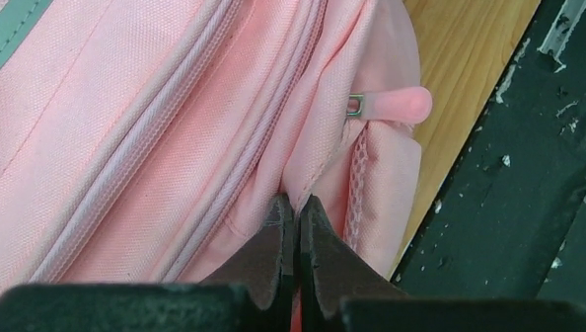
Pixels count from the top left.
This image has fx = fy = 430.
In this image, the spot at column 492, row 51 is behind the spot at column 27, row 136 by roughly 9 cm.
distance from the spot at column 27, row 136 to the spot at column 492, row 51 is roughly 23 cm
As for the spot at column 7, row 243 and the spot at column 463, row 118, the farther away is the spot at column 463, row 118.
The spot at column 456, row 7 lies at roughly 24 cm from the camera.
